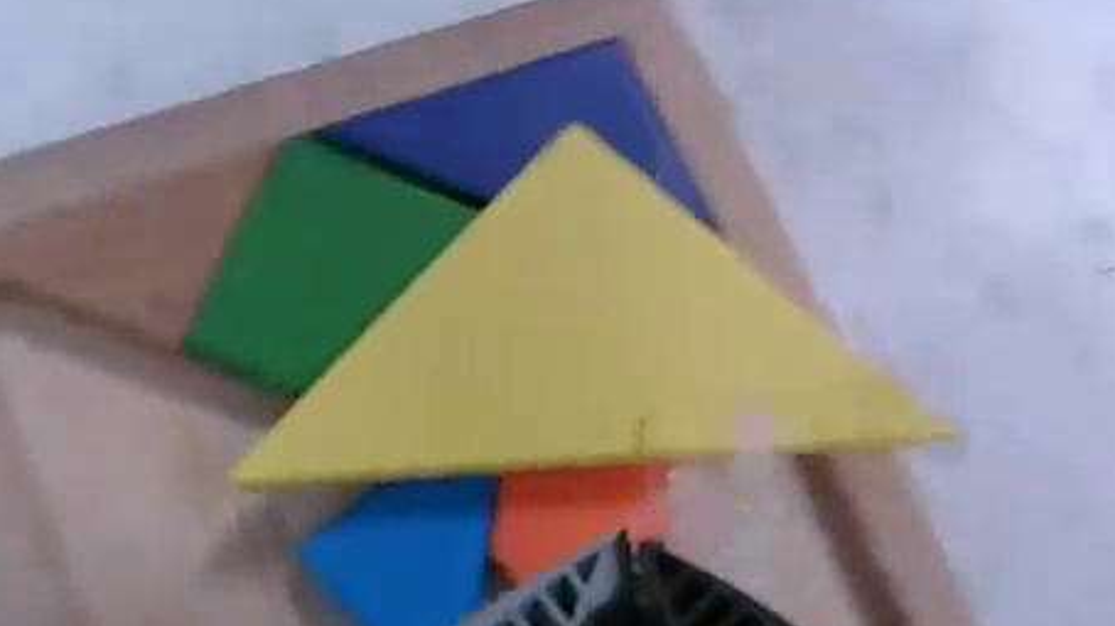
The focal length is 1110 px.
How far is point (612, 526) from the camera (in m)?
0.15
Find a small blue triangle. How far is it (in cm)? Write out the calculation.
Pixel: (396, 560)
Edge pixels: (342, 612), (495, 497)
Size in pixels = √((495 - 342)² + (612 - 497)²) = 191 px
Real size ≈ 2.4 cm
Distance from the camera = focal length × real size / size in pixels = 1110 × 2.4 / 191 = 13.9 cm
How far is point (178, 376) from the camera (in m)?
0.14
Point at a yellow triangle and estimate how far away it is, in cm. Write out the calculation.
Pixel: (588, 327)
Edge pixels: (571, 128), (593, 461)
Size in pixels = √((593 - 571)² + (461 - 128)²) = 334 px
Real size ≈ 4.4 cm
Distance from the camera = focal length × real size / size in pixels = 1110 × 4.4 / 334 = 14.6 cm
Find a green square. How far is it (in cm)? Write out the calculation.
Pixel: (337, 234)
Edge pixels: (275, 389), (381, 168)
Size in pixels = √((381 - 275)² + (389 - 168)²) = 245 px
Real size ≈ 3.2 cm
Distance from the camera = focal length × real size / size in pixels = 1110 × 3.2 / 245 = 14.5 cm
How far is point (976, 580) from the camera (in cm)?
15.9
